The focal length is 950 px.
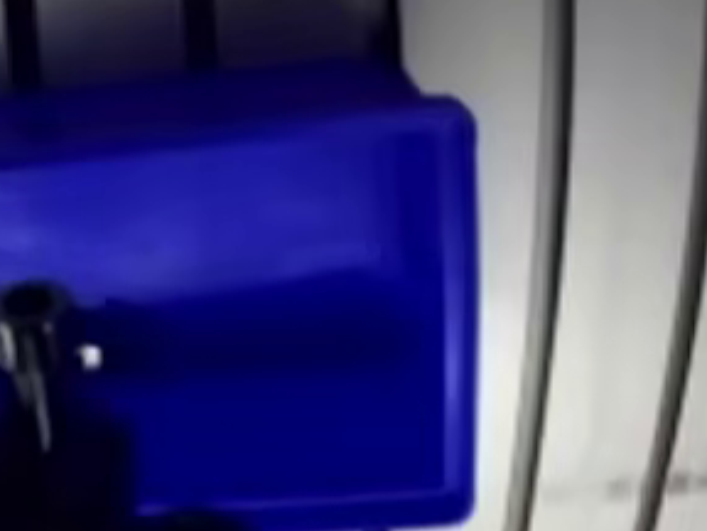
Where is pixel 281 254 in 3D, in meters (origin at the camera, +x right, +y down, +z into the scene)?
(-0.021, -0.003, 0.273)

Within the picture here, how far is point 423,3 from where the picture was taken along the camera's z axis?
252 millimetres

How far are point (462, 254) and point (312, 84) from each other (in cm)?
5.6

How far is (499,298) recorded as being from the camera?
28.6 centimetres

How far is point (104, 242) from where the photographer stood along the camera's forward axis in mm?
267

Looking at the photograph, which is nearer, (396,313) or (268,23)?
(268,23)

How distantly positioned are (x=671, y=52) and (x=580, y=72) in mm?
29

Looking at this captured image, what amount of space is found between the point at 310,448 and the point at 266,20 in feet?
0.379

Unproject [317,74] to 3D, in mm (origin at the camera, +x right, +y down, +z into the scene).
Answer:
(-8, -47, 231)

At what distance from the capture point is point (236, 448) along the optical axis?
246mm

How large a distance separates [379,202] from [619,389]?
0.341ft

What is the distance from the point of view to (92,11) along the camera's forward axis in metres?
0.245

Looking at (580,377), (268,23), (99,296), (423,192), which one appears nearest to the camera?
(423,192)

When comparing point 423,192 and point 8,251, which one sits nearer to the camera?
point 423,192

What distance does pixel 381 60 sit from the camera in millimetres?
256

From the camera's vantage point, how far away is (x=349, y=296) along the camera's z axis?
279mm

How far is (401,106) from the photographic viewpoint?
19.0 centimetres

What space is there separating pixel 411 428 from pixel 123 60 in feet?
0.419

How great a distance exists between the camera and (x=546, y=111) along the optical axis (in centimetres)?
27.2

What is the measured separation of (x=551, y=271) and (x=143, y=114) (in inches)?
5.57

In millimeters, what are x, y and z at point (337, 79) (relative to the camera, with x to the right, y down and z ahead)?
(-3, -45, 224)

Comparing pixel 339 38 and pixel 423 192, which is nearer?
pixel 423 192

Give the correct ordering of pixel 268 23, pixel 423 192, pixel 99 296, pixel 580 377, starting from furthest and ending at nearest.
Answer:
1. pixel 580 377
2. pixel 99 296
3. pixel 268 23
4. pixel 423 192
